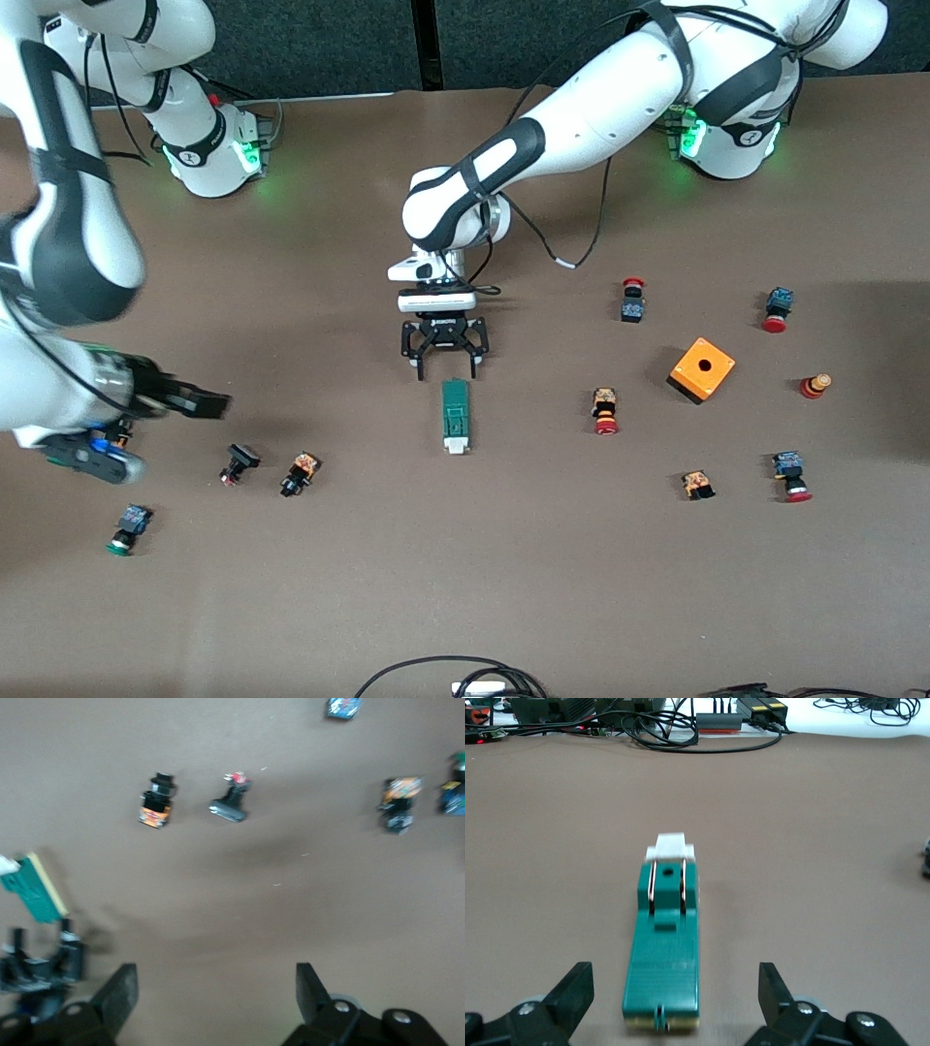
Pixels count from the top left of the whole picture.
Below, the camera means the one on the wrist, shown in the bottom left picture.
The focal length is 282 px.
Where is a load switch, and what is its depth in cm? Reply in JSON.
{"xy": [33, 888], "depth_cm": 46.9}
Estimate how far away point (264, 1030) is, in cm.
61.3
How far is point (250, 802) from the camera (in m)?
0.42
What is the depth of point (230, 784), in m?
0.40
